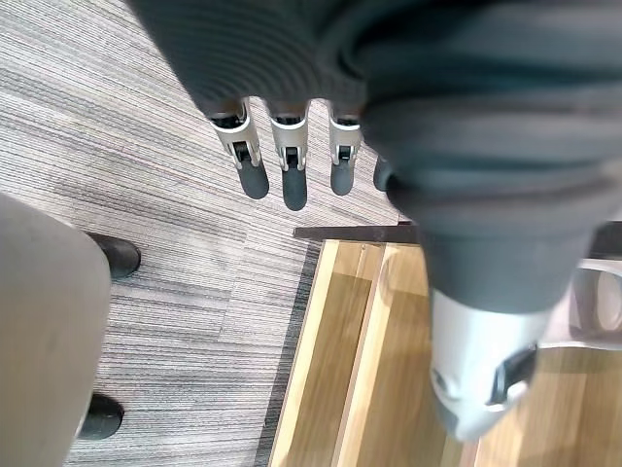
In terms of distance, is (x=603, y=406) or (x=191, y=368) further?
(x=191, y=368)

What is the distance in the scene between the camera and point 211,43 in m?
0.066

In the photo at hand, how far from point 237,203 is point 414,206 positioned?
55.8 cm

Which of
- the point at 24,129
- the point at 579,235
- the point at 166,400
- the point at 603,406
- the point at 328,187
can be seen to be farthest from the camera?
the point at 328,187

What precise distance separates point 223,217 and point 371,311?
33.9cm

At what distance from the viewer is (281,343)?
2.127ft

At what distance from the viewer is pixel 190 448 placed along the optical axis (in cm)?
56.5

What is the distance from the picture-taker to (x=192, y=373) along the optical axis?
22.04 inches

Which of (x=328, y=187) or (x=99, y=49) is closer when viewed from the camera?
(x=99, y=49)

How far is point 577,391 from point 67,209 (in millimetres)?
727

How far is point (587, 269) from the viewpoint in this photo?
26.5 cm

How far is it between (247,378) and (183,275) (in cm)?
25.5

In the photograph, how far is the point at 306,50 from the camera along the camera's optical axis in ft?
0.209

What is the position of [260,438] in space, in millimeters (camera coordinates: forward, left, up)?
(636, 124, -422)

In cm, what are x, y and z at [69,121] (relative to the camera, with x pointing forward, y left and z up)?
(45.4, 38.5, 18.7)

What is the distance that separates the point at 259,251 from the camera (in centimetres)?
61.3

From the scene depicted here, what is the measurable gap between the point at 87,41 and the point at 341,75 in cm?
60.3

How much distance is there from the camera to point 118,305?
496 mm

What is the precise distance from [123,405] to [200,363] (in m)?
0.133

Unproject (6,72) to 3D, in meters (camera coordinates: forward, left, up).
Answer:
(0.413, 0.449, 0.244)

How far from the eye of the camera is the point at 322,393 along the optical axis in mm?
576

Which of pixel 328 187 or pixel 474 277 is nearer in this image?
pixel 474 277

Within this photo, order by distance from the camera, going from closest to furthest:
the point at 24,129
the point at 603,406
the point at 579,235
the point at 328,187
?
the point at 579,235
the point at 603,406
the point at 24,129
the point at 328,187
